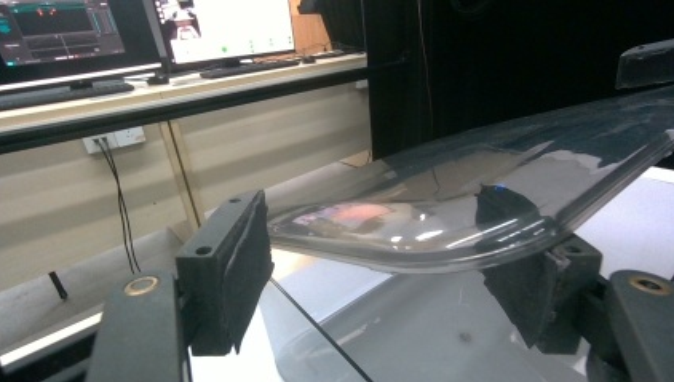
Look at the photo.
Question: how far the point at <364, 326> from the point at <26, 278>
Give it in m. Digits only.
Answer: 1.32

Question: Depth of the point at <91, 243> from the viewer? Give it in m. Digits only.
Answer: 1.18

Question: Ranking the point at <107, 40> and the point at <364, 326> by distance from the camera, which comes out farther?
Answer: point at <107, 40>

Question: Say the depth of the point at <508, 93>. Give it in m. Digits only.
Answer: 1.30

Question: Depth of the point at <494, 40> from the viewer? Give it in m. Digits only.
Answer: 1.27

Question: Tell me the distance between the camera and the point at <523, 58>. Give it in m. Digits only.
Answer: 1.21

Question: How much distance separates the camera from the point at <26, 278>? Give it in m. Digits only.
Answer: 1.09

